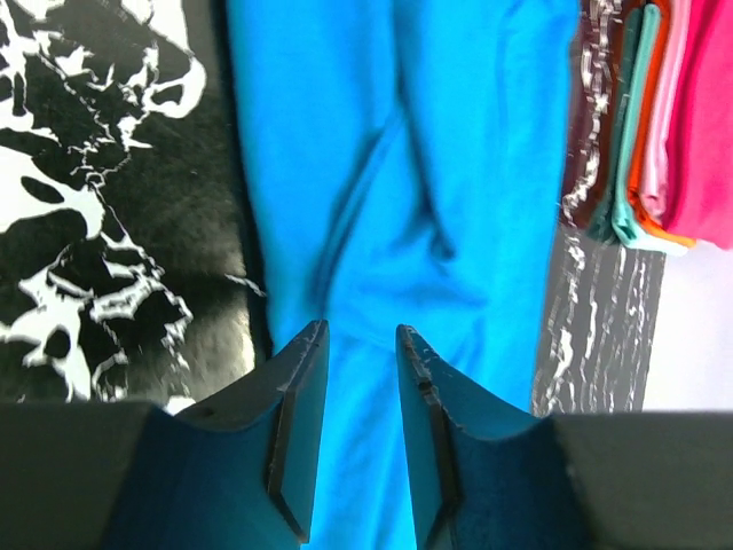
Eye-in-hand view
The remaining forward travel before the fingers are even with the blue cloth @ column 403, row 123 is 83 millimeters.
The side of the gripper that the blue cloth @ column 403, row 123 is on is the right.
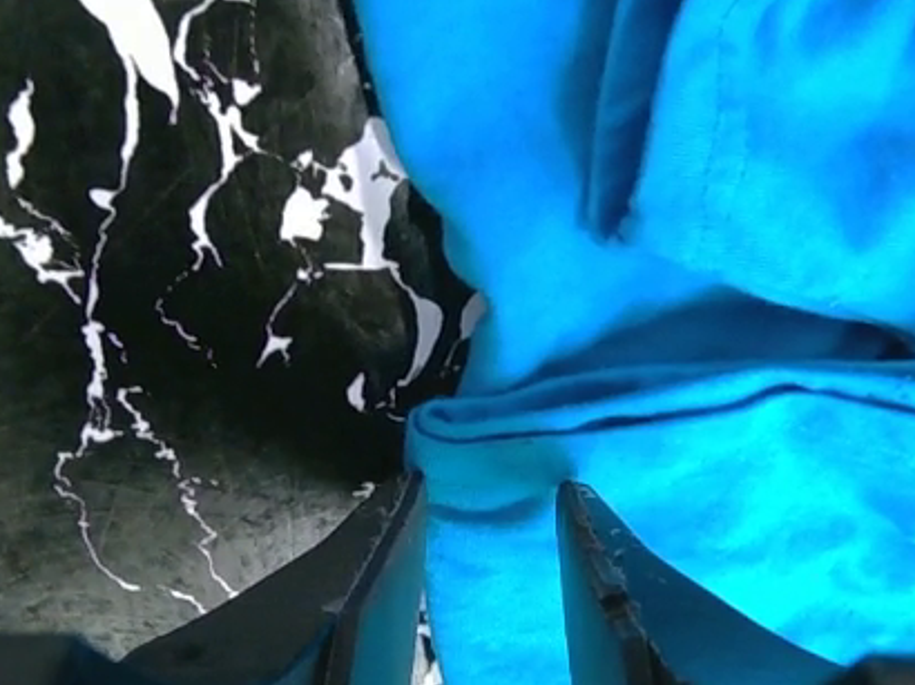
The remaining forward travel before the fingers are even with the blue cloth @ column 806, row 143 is 33 millimeters.
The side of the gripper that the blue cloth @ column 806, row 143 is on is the right.
